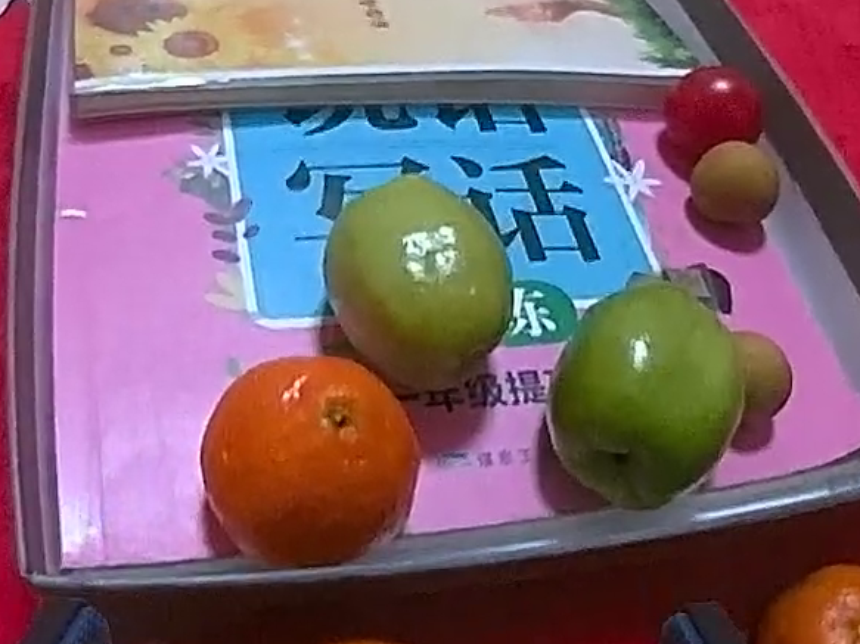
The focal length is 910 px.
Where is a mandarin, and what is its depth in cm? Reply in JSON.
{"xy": [310, 459], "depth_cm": 15.6}
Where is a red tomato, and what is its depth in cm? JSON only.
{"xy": [716, 108], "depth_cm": 26.2}
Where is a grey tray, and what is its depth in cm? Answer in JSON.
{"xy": [841, 193], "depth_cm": 24.9}
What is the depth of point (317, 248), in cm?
23.1
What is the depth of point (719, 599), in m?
0.202
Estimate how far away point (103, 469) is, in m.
0.188
